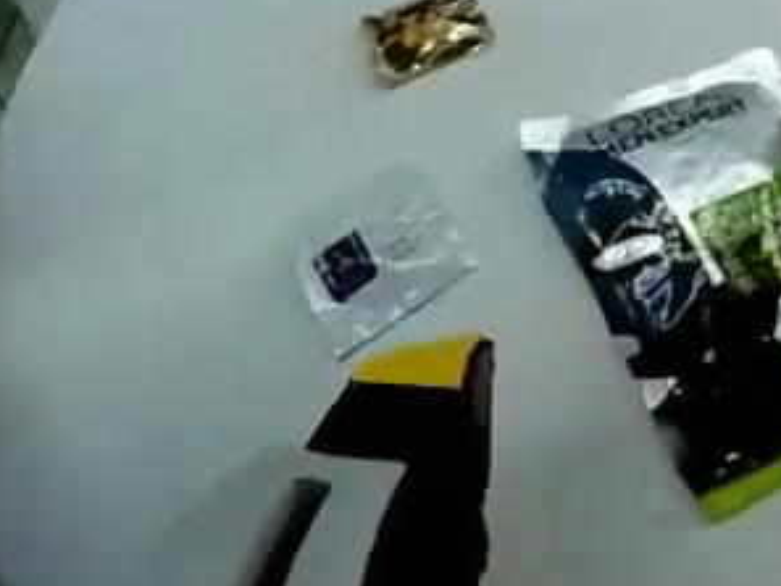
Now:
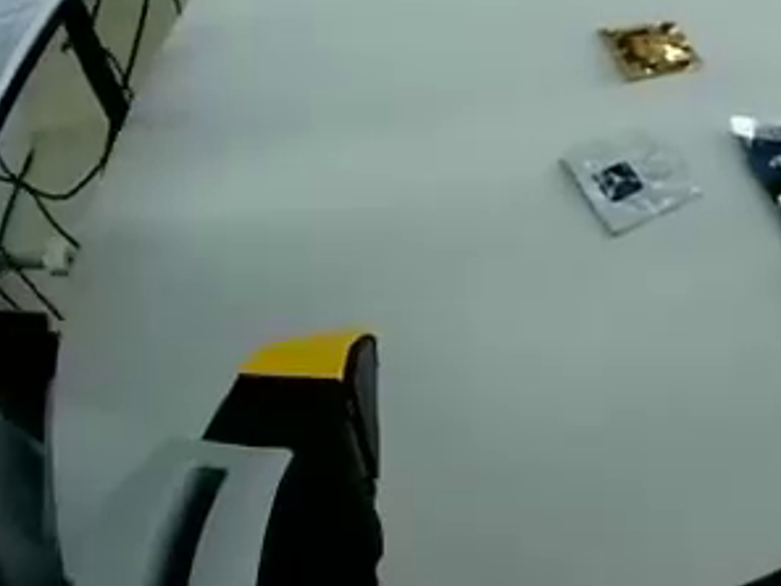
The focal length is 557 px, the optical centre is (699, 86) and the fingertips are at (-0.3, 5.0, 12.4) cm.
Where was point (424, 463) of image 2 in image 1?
out of view
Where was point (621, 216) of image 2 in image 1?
[349, 328]
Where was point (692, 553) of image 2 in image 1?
out of view
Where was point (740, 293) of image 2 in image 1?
[534, 455]
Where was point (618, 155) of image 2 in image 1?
[350, 221]
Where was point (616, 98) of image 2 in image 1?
[371, 120]
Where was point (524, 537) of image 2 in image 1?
out of view
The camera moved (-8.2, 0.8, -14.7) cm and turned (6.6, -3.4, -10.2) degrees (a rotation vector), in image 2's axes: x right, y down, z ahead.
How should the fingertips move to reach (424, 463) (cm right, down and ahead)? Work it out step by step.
Match in image 1: out of view, so can't triangulate
Estimated depth ≈ 17.1 cm
Right of the camera ≈ -11.5 cm
Down from the camera ≈ 15.8 cm
From the fingertips = (right, down, depth) - fingertips = (-11.5, 15.8, 17.1) - (-0.3, 5.0, 12.4) = (-11.2, 10.8, 4.7) cm
Between the fingers? no
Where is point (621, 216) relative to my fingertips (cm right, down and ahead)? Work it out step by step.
Match in image 1: (349, 328)
Lens distortion: too large to triangulate
Estimated depth ≈ 29.4 cm
Right of the camera ≈ -4.2 cm
Down from the camera ≈ 7.1 cm
From the fingertips = (right, down, depth) - fingertips = (-4.2, 7.1, 29.4) - (-0.3, 5.0, 12.4) = (-3.9, 2.1, 17.0) cm
Between the fingers? no
